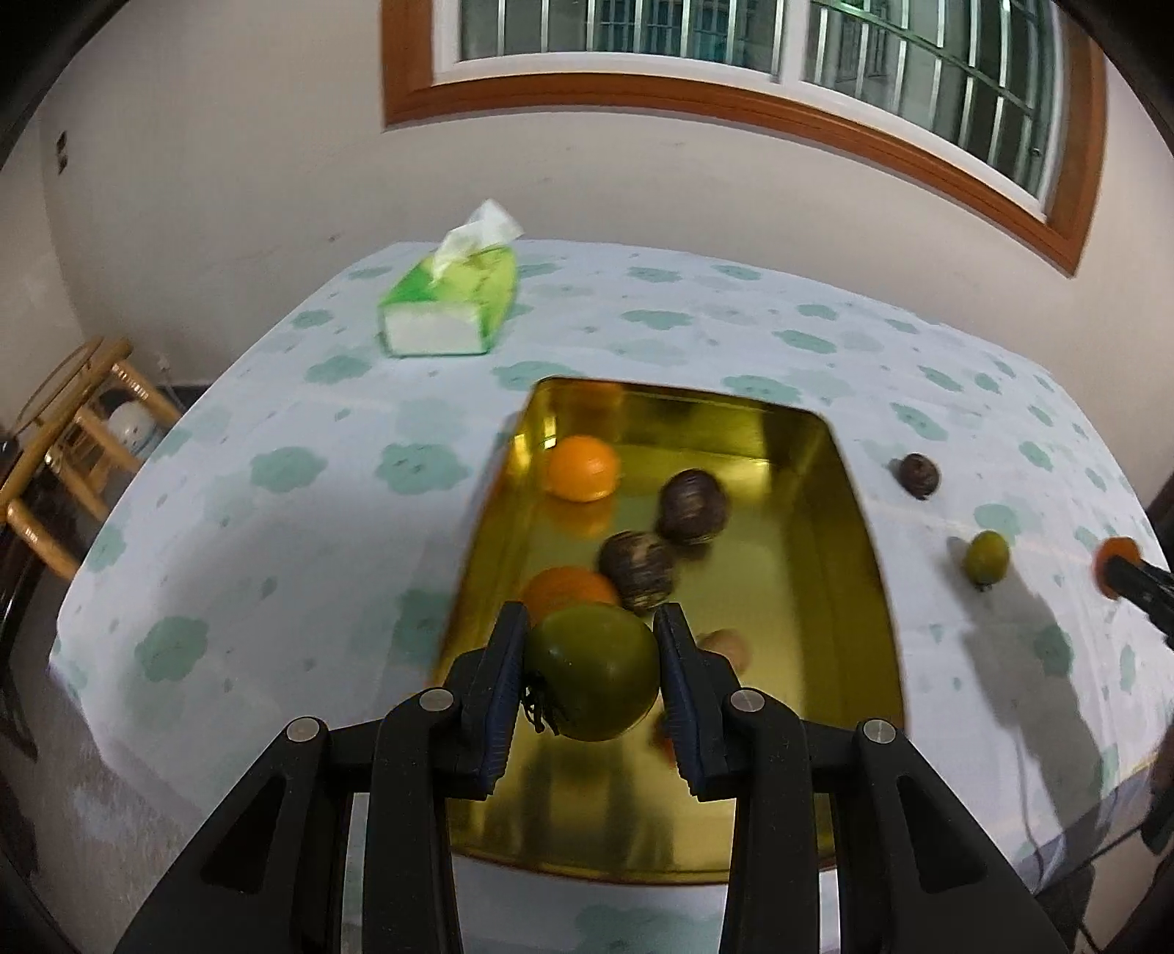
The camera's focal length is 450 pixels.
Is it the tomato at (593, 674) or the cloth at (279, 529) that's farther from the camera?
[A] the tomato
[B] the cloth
[B] the cloth
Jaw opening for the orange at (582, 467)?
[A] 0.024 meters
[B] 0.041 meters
[B] 0.041 meters
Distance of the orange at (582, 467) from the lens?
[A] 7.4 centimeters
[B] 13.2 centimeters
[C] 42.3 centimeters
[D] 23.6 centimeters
[D] 23.6 centimeters
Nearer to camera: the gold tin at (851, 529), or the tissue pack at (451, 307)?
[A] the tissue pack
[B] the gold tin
[B] the gold tin
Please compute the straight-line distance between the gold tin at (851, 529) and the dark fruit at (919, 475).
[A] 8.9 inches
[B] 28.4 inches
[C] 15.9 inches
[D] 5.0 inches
[D] 5.0 inches
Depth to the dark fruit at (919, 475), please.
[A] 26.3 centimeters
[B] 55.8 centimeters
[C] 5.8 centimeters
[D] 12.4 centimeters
[A] 26.3 centimeters
